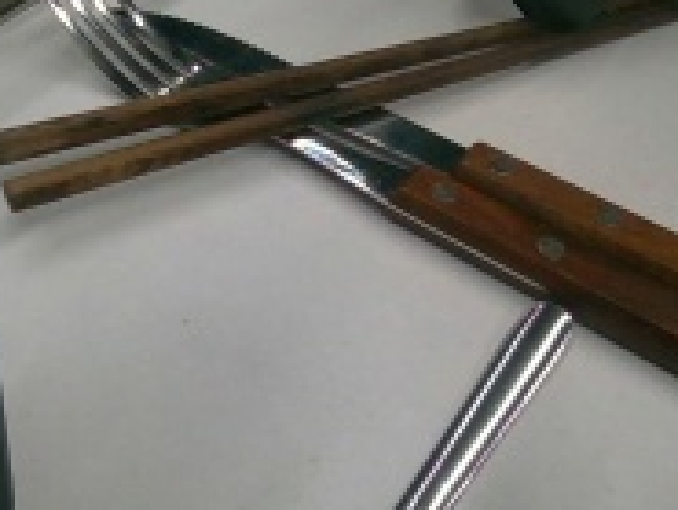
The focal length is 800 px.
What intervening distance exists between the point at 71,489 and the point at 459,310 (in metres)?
0.087

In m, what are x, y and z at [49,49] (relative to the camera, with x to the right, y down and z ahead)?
(-0.078, -0.055, 0.214)

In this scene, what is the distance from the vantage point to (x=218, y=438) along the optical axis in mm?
143

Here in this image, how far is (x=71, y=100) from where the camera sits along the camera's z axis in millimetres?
201

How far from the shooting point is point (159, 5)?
0.769 feet

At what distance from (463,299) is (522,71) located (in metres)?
0.093

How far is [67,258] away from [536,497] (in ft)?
0.348

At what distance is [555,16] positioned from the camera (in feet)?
0.762

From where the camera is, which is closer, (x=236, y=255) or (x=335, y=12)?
(x=236, y=255)

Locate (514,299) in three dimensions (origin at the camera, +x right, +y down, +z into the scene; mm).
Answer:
(39, 10, 177)

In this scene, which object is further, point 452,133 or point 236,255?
point 452,133

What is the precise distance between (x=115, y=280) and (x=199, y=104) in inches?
1.98

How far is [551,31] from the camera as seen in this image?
0.241 m

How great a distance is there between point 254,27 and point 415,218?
87 mm

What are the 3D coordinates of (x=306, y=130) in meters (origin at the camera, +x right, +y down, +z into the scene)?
(-0.008, -0.030, 0.198)

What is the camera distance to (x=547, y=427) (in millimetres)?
155

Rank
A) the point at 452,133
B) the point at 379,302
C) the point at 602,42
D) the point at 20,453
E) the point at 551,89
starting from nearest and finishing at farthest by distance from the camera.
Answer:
the point at 20,453, the point at 379,302, the point at 452,133, the point at 551,89, the point at 602,42

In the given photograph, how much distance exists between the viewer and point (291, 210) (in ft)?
0.610

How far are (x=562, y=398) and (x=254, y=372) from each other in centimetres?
6.2

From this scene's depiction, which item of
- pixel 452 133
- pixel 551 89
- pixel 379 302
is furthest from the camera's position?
pixel 551 89

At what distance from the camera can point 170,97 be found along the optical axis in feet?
0.616

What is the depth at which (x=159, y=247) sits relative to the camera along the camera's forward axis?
0.565 ft
